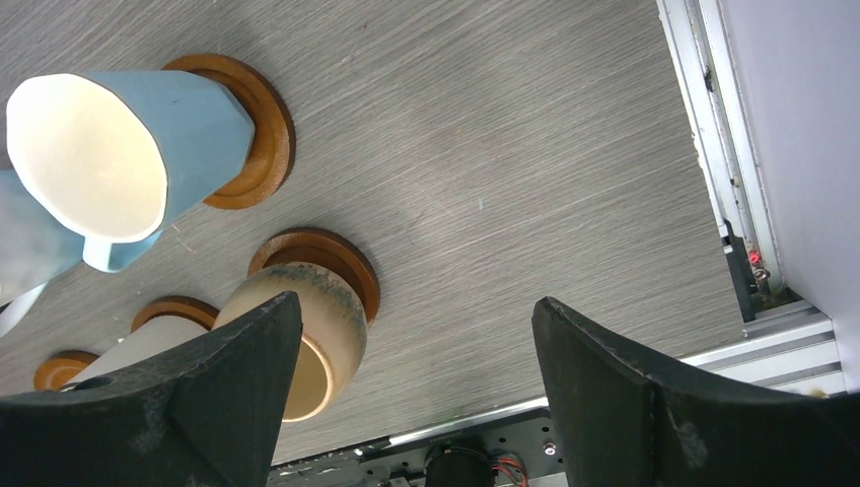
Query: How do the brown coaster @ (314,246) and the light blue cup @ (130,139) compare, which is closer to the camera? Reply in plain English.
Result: Of the brown coaster @ (314,246) and the light blue cup @ (130,139), the one in front from the camera's view is the light blue cup.
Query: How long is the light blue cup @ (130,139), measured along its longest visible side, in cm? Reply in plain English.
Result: Taking its longest dimension, the light blue cup @ (130,139) measures about 10.5 cm.
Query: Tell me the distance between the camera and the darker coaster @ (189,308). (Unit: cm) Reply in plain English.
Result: In this image, the depth of the darker coaster @ (189,308) is roughly 38.0 cm.
